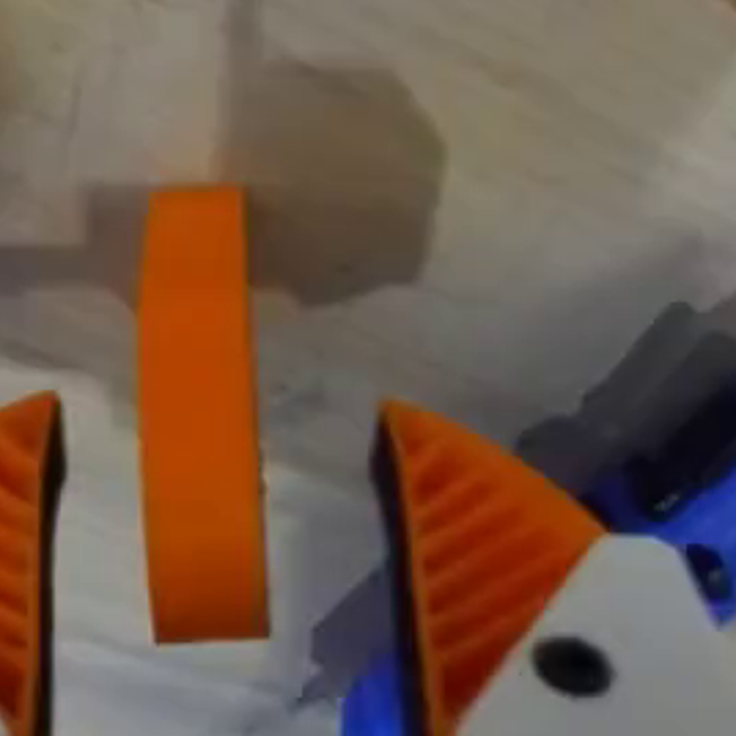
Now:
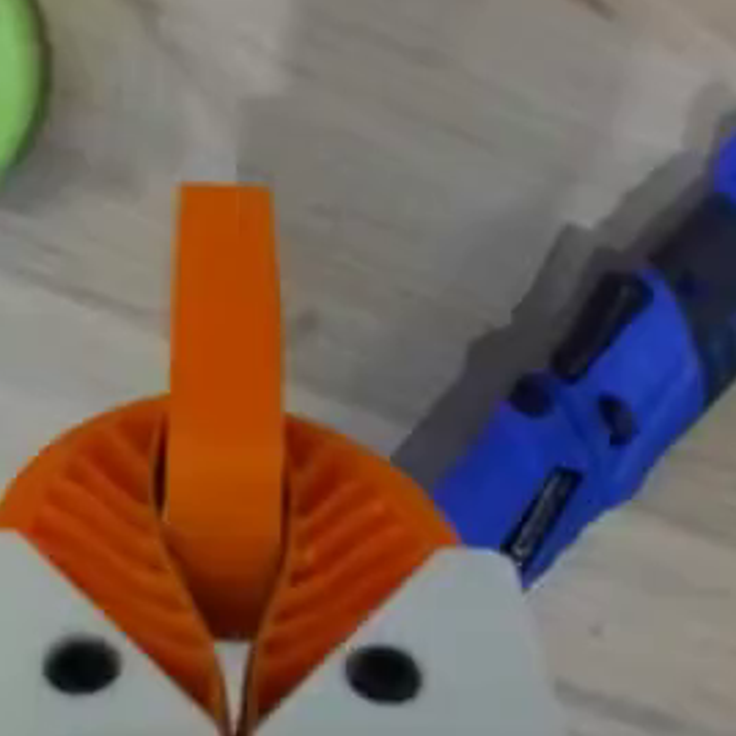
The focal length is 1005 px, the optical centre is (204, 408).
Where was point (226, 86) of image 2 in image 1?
[230, 99]
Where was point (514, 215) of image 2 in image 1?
[607, 286]
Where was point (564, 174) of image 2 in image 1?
[683, 240]
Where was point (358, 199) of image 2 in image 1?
[400, 255]
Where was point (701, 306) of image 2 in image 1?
out of view
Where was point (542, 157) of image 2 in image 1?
[658, 218]
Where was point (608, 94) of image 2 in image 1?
out of view
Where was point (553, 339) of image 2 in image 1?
[629, 431]
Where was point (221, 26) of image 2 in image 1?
[228, 14]
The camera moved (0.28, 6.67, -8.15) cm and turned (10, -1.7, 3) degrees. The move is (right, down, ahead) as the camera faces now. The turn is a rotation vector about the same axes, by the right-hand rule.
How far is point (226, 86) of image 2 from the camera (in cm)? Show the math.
Same point in image 1: (230, 99)
Lens distortion: small
Without the rotation = (230, 99) rotated by (-10, 1.7, -3) degrees = (247, 281)
Parallax in y = 281 - 86 = 195 px
Pixels from centre = 281 - 408 = -127 px
Depth = (focal length * move down - pixels from centre * move ahead) / parallax = (1005 * 6.67 - (-127) * (-8.15)) / 195 = (6703.35 - 1035.05) / 195 = 5668.3 / 195 = 29.1 cm
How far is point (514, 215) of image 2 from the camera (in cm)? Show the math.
Same point in image 1: (607, 286)
Lens distortion: small
Without the rotation = (607, 286) rotated by (-10, 1.7, -3) degrees = (636, 440)
Parallax in y = 440 - 215 = 225 px
Pixels from centre = 440 - 408 = 32 px
Depth = (focal length * move down - pixels from centre * move ahead) / parallax = (1005 * 6.67 - 32 * (-8.15)) / 225 = (6703.35 - (-260.8)) / 225 = 6964.15 / 225 = 31.0 cm
